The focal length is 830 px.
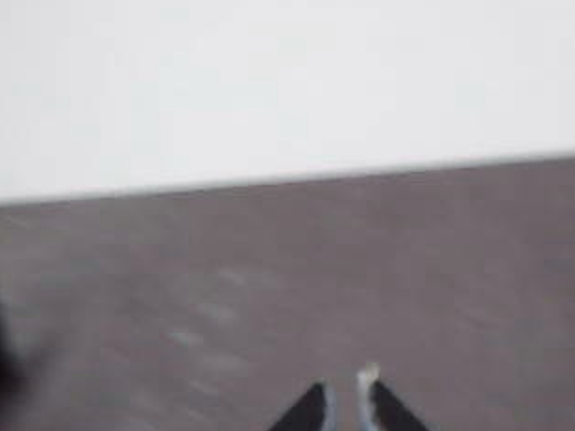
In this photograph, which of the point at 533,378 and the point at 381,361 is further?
the point at 381,361

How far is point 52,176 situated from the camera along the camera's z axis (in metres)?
0.817

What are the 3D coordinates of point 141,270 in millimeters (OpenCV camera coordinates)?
(-111, 43, 644)

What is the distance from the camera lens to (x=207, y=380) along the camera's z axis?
0.497 meters

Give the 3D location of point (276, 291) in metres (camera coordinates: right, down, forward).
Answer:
(-0.008, 0.053, 0.583)

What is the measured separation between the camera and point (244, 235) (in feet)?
2.224

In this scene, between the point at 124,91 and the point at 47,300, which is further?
the point at 124,91

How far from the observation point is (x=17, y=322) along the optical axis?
1.951ft

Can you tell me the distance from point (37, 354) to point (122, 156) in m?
0.293

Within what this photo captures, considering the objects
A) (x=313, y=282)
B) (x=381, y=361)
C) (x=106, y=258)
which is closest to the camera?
(x=381, y=361)

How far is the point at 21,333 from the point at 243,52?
0.316 m

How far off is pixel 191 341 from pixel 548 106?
0.403 metres

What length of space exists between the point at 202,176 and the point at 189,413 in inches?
14.37

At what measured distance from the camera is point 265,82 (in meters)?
0.761

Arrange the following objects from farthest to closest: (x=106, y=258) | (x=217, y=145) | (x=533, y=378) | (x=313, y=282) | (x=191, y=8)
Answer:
1. (x=217, y=145)
2. (x=191, y=8)
3. (x=106, y=258)
4. (x=313, y=282)
5. (x=533, y=378)

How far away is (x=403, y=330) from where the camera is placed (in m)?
0.515

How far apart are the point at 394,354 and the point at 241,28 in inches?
14.41

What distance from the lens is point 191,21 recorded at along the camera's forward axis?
0.744m

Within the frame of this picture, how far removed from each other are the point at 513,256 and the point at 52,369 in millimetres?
318

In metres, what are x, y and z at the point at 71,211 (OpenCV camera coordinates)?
(-0.196, -0.003, 0.780)

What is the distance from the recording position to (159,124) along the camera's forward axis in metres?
0.788

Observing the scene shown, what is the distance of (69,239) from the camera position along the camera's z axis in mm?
719
